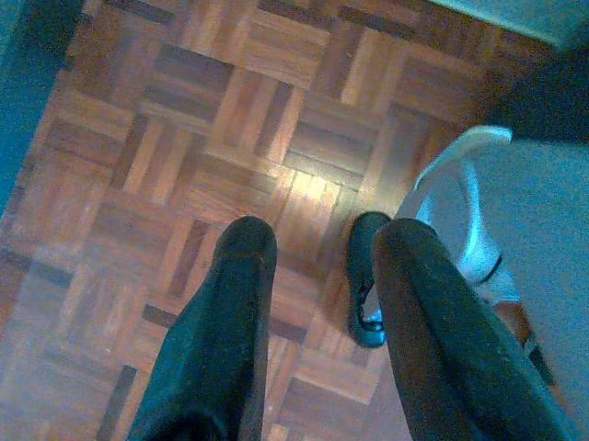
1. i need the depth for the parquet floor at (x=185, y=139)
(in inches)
About 23.4in.
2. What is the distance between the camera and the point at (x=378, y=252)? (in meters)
About 0.101m.
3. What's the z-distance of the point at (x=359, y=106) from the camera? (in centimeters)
About 58.9cm.
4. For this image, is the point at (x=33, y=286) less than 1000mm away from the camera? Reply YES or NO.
YES.
